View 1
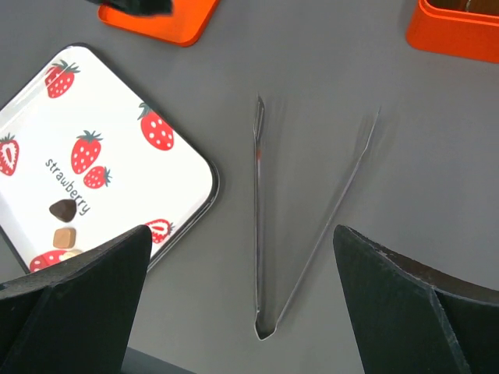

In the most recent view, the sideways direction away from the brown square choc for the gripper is right.
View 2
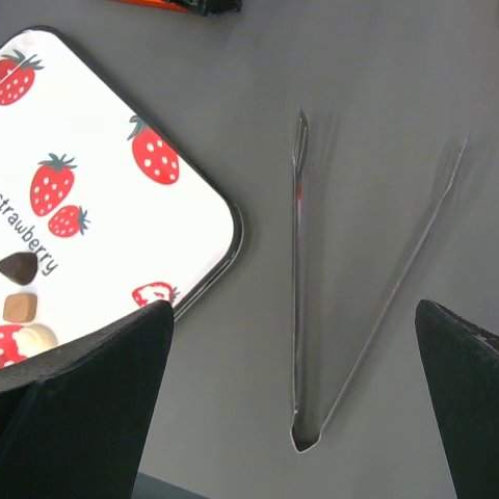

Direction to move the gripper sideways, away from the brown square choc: right.
